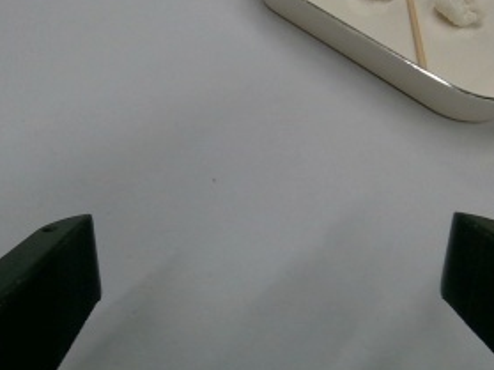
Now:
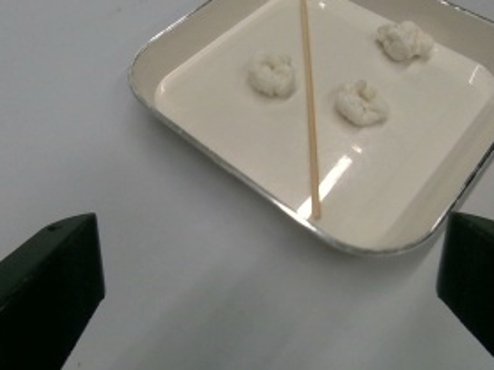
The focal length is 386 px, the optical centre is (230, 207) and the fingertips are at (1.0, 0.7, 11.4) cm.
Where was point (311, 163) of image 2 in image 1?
[415, 44]
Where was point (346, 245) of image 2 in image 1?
[468, 92]
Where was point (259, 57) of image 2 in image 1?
out of view
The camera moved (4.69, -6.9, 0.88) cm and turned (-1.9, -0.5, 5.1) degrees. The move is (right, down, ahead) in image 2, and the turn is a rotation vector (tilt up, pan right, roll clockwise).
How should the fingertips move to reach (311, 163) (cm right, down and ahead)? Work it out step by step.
Match in image 1: (415, 44)
Lens distortion: small
Without the rotation = (415, 44) rotated by (1.9, 0.5, -5.1) degrees = (406, 12)
Disparity in y = 12 - 163 = -151 px
Pixels from centre = 12 - 207 = -195 px
Depth = (focal length × move down - pixels from centre × move ahead) / disparity = (386 × (-6.9) - (-195) × 0.88) / (-151) = (-2663.4 - (-171.6)) / (-151) = -2491.8 / (-151) = 16.5 cm
Right of the camera = (x - centre x) × depth / focal length = (311 - 230) × 16.5 / 386 = 3.5 cm
Down from the camera = (y - centre y) × depth / focal length = (163 - 207) × 16.5 / 386 = -1.9 cm
Offset = (right, down, depth) - fingertips = (3.5, -1.9, 16.5) - (1.0, 0.7, 11.4) = (2.5, -2.6, 5.1) cm
Between the fingers? no
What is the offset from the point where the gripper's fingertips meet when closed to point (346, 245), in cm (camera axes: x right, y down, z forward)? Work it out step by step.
Match in image 1: (468, 92)
Lens distortion: small
Without the rotation = (468, 92) rotated by (1.9, 0.5, -5.1) degrees = (463, 56)
Disparity in y = 56 - 245 = -189 px
Pixels from centre = 56 - 207 = -151 px
Depth = (focal length × move down - pixels from centre × move ahead) / disparity = (386 × (-6.9) - (-151) × 0.88) / (-189) = (-2663.4 - (-132.88)) / (-189) = -2530.52 / (-189) = 13.4 cm
Right of the camera = (x - centre x) × depth / focal length = (346 - 230) × 13.4 / 386 = 4.0 cm
Down from the camera = (y - centre y) × depth / focal length = (245 - 207) × 13.4 / 386 = 1.3 cm
Offset = (right, down, depth) - fingertips = (4.0, 1.3, 13.4) - (1.0, 0.7, 11.4) = (3.0, 0.6, 2.0) cm
Between the fingers? no
